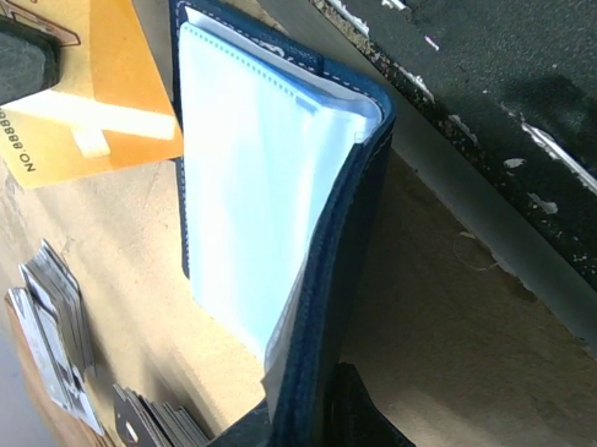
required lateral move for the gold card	Left
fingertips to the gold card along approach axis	5.3 cm
